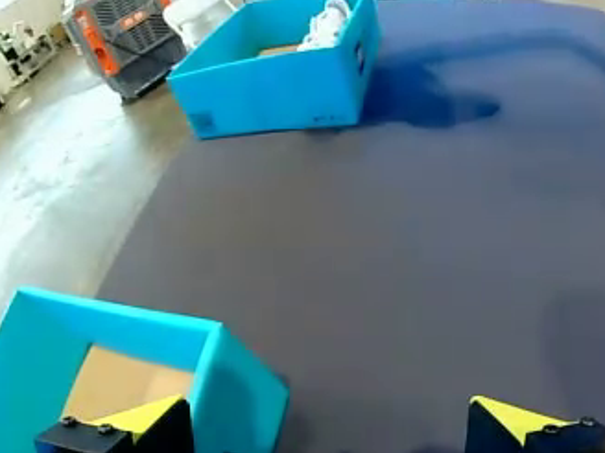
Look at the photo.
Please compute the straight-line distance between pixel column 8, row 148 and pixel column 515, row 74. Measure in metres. 5.424m
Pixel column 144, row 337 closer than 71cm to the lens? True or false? true
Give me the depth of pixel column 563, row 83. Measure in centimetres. 55.1cm
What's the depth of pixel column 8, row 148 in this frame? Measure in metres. 3.930m
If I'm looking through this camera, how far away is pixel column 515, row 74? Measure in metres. 0.596m
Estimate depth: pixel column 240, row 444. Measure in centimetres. 26.1cm
